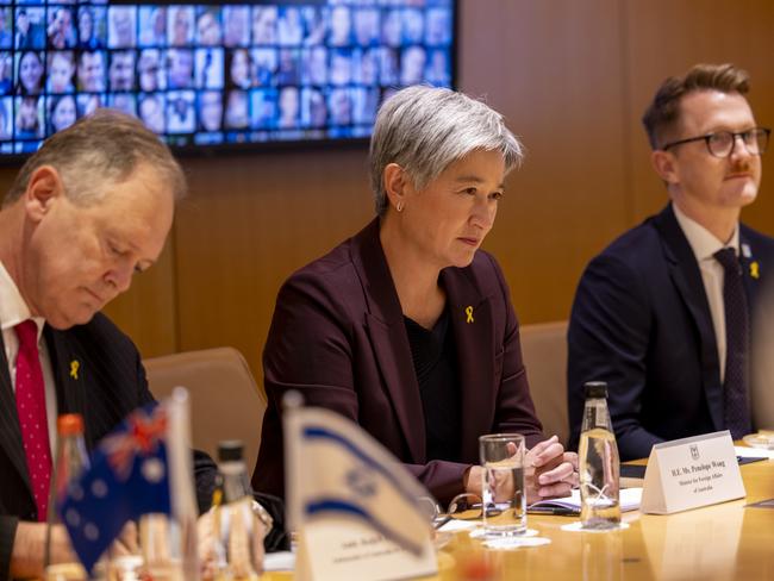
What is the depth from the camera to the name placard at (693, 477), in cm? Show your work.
Opposite edges: (641, 498), (742, 477)
Real size across the view ≈ 20.4 cm
Size in the image = √((742 − 641)² + (498 − 477)²) = 103 px
Focal length ≈ 2110 px
Depth = focal length × real size ÷ size in the image = 2110 × 20.4 ÷ 103 = 417.9 cm
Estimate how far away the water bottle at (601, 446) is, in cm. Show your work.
Opposite edges: (596, 381), (601, 529)
Real size across the view ≈ 27.3 cm
Size in the image = √((601 − 596)² + (529 − 381)²) = 148 px
Depth = focal length × real size ÷ size in the image = 2110 × 27.3 ÷ 148 = 389.2 cm
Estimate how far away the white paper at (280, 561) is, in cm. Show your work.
Opposite edges: (264, 562), (294, 561)
Real size across the view ≈ 5.0 cm
Size in the image = √((294 − 264)² + (562 − 561)²) = 30 px
Depth = focal length × real size ÷ size in the image = 2110 × 5.0 ÷ 30 = 351.7 cm
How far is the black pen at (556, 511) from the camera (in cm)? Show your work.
Opposite edges: (527, 509), (579, 512)
Real size across the view ≈ 10.2 cm
Size in the image = √((579 − 527)² + (512 − 509)²) = 52 px
Depth = focal length × real size ÷ size in the image = 2110 × 10.2 ÷ 52 = 413.9 cm
